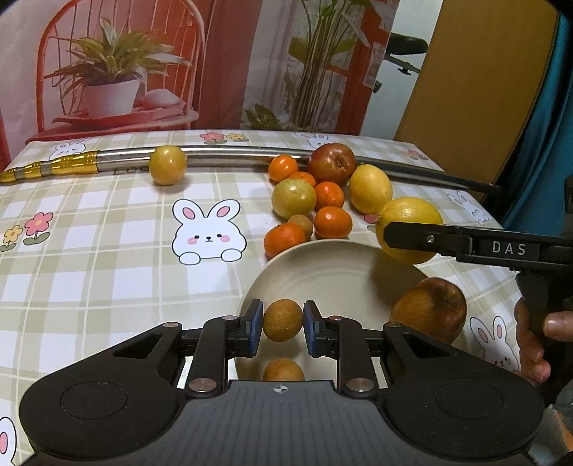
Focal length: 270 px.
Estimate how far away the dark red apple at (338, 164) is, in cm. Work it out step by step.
Physical span ≈ 5.9 cm
Endpoints: (309, 158), (355, 168)
Span in pixels = √((355 - 309)² + (168 - 158)²) = 47 px
Depth = focal length × physical span / span in pixels = 270 × 5.9 / 47 = 33.9 cm
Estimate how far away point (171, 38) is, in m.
0.419
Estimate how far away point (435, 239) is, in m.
0.146
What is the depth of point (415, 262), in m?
0.187
